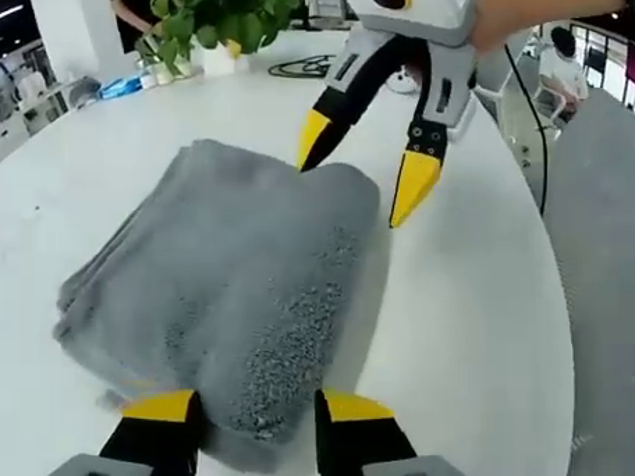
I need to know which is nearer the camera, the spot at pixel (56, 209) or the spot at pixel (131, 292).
the spot at pixel (131, 292)
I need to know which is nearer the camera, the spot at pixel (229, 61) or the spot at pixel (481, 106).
the spot at pixel (481, 106)
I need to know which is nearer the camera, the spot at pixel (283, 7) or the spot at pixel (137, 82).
the spot at pixel (283, 7)
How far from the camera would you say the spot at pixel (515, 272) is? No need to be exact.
around 20 centimetres
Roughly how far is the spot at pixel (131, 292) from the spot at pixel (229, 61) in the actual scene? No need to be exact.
around 64 centimetres
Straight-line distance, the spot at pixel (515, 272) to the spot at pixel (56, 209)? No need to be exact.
around 48 centimetres
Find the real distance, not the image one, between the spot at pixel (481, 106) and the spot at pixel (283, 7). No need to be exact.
around 44 centimetres
